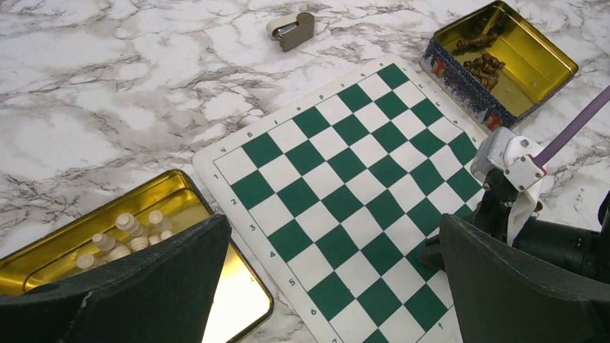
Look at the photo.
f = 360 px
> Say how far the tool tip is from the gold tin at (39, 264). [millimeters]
334 mm
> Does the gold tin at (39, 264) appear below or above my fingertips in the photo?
below
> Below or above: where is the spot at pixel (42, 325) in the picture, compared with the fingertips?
below
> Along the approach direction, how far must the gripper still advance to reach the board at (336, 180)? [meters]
0.192 m
